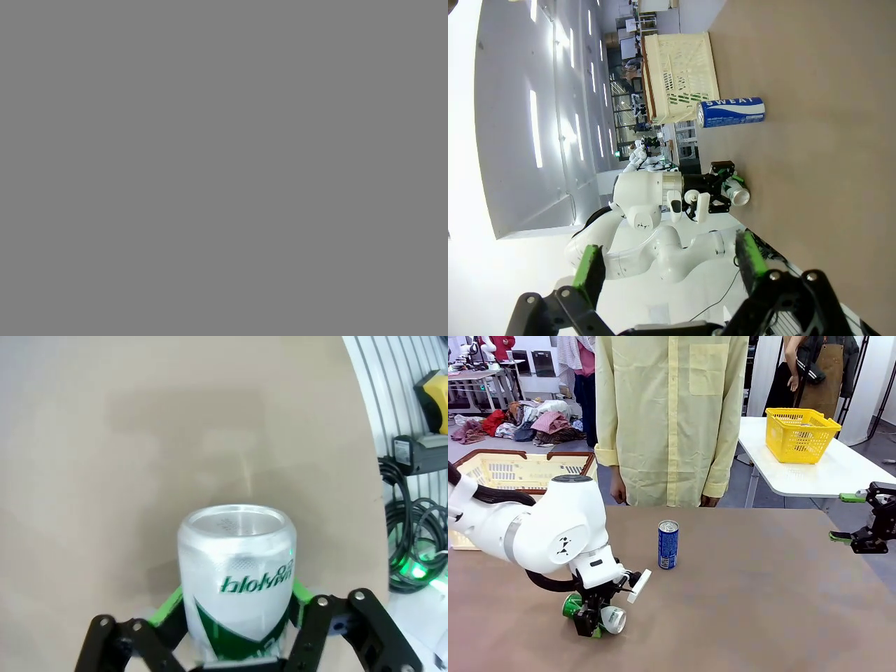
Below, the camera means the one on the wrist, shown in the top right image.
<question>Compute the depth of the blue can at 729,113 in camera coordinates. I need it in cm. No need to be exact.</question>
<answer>46</answer>
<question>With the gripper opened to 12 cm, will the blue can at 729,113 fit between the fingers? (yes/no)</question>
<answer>yes</answer>
